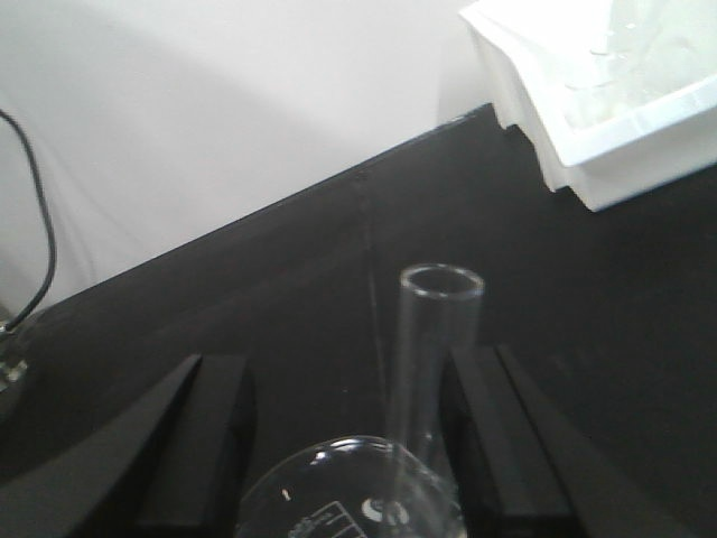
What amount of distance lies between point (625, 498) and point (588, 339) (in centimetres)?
25.2

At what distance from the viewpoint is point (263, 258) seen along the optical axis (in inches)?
22.95

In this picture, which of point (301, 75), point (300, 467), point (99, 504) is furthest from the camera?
point (301, 75)

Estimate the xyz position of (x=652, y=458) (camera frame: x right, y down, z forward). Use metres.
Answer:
(0.129, 0.090, 0.237)

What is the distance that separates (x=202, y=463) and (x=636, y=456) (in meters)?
0.223

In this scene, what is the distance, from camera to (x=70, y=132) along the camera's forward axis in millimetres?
622

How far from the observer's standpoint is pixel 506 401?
0.091 meters

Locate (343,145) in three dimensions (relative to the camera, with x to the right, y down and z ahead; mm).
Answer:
(-6, -115, 631)

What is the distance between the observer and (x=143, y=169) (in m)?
0.644

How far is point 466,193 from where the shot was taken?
490 mm

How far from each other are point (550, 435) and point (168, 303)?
0.571 m

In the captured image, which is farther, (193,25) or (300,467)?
(193,25)

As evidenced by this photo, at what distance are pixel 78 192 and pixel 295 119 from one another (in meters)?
0.274

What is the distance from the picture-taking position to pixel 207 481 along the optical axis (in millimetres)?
78

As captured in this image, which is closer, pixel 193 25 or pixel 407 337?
pixel 407 337

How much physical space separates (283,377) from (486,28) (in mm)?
331

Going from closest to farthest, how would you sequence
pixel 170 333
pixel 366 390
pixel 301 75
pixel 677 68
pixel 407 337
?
1. pixel 407 337
2. pixel 366 390
3. pixel 677 68
4. pixel 170 333
5. pixel 301 75

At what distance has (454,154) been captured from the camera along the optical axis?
1.856ft

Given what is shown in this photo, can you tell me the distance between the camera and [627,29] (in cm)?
47.8

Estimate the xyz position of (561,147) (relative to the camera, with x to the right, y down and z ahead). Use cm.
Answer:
(12.9, -6.0, 33.7)

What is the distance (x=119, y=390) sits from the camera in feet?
1.640

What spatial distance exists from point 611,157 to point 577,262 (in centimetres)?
6.8

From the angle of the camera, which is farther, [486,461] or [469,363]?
[469,363]
